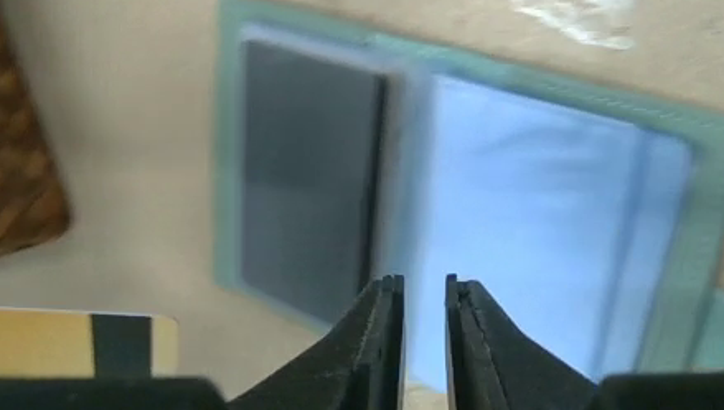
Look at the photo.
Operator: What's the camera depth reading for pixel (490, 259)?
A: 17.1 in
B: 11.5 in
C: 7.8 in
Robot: C
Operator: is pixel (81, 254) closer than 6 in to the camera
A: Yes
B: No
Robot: B
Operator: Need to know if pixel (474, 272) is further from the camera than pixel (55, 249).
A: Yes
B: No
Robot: B
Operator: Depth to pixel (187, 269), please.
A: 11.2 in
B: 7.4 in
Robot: A
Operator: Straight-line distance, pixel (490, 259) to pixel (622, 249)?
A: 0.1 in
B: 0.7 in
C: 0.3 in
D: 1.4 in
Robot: D
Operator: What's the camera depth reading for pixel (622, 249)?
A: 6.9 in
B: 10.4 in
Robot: A
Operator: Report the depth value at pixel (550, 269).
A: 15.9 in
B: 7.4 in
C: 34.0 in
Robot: B
